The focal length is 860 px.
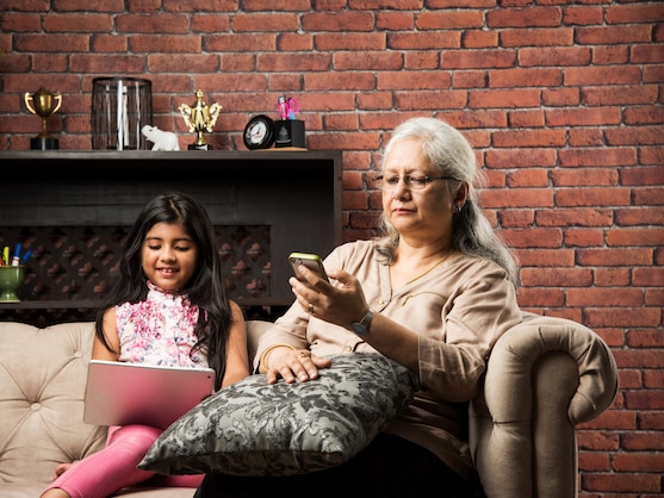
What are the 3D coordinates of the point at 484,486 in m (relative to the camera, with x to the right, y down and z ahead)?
(0.33, 0.51, 1.86)

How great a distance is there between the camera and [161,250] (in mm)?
2578

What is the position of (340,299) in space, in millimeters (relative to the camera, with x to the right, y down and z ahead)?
(16, 100, 1696)

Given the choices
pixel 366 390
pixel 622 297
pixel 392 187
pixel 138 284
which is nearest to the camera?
pixel 366 390

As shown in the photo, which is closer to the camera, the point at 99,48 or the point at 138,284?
the point at 138,284

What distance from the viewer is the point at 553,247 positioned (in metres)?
3.30

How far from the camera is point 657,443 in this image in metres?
3.26

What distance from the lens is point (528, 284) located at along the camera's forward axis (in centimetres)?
331

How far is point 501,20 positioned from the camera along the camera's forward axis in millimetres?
3314

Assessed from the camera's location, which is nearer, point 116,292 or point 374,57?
point 116,292

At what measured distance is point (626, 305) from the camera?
129 inches

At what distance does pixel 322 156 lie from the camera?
2976mm

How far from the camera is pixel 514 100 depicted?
331 centimetres

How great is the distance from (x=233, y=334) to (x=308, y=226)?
2.72 feet

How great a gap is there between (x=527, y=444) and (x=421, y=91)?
181 cm

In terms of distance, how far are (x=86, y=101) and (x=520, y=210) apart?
1714 millimetres

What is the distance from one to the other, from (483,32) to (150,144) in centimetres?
133

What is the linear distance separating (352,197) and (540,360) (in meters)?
1.57

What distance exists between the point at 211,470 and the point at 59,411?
1.01m

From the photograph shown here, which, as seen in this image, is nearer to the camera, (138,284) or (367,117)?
(138,284)

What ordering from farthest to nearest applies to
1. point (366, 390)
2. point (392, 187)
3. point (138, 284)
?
1. point (138, 284)
2. point (392, 187)
3. point (366, 390)

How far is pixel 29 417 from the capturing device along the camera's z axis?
8.14ft

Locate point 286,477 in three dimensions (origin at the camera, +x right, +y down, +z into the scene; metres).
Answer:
(-0.09, 0.44, 1.65)
